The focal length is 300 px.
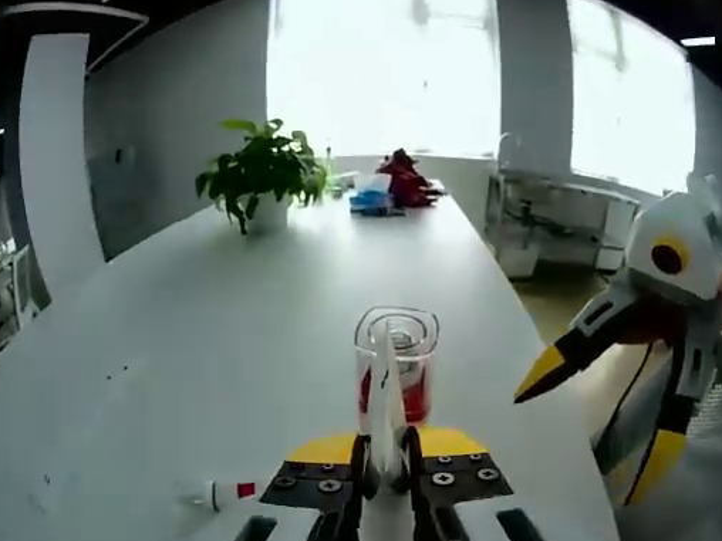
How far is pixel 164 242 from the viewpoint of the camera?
0.884m

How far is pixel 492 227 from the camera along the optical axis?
78.45 inches

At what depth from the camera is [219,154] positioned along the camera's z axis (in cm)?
222.5

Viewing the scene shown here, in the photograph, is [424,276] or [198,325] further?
[424,276]

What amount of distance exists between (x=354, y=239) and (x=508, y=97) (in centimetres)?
192.8

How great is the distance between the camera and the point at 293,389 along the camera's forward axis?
0.315m

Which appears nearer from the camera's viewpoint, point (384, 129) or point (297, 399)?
point (297, 399)

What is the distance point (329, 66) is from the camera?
1934 millimetres

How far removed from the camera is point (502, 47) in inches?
63.57

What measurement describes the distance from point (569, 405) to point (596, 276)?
100.58 inches

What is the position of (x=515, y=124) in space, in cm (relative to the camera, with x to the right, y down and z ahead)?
(112.5, -112.1, 184.6)

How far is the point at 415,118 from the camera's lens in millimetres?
2040

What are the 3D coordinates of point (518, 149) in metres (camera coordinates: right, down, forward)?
(1.153, -0.928, 1.903)

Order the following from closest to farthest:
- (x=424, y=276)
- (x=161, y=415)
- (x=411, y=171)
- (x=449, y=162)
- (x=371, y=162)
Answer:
(x=161, y=415)
(x=424, y=276)
(x=411, y=171)
(x=449, y=162)
(x=371, y=162)

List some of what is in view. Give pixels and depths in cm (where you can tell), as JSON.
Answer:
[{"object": "red band", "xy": [248, 490]}, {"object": "table", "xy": [178, 361], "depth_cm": 35.4}, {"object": "white tube", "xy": [387, 388]}]

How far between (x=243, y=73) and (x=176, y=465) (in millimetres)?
2633

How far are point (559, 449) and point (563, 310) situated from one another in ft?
5.947

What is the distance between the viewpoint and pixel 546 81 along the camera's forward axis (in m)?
1.650
